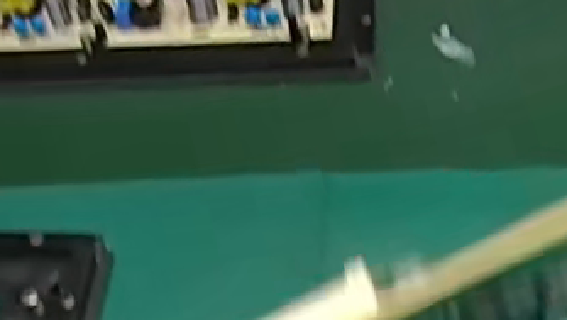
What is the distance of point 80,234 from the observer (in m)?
0.456

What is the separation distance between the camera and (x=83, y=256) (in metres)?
0.445

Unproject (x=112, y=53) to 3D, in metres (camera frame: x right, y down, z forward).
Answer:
(-0.101, -0.063, 0.573)

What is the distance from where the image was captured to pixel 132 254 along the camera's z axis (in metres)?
0.461

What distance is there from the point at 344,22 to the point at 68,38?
0.543 ft

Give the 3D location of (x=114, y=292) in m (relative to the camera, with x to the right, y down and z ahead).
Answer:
(-0.079, 0.062, 0.444)

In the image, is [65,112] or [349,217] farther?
[65,112]

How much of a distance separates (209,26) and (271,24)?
3.7 cm

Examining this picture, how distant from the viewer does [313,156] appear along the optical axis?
57.1 cm

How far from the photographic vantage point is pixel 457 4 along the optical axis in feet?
1.929

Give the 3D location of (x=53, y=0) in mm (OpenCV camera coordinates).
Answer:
(-139, -96, 585)

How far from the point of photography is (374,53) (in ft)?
1.766

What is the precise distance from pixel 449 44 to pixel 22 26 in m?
0.255

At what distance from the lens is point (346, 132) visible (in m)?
0.574

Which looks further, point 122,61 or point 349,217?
point 122,61

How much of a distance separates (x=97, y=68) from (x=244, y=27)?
90mm

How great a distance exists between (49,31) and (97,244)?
0.185 m

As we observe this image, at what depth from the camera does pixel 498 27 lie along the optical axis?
581mm

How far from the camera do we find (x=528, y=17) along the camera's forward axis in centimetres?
57.9
